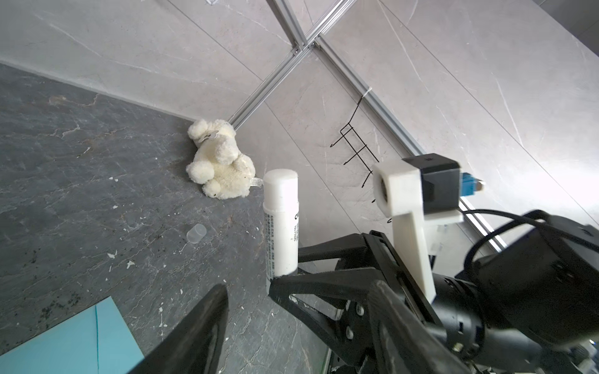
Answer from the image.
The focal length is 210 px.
Tapping the envelope on its left edge sends it which way, toward the centre or away from the centre of the image?
toward the centre

Is the envelope closest to the left or right edge of the photo?
left

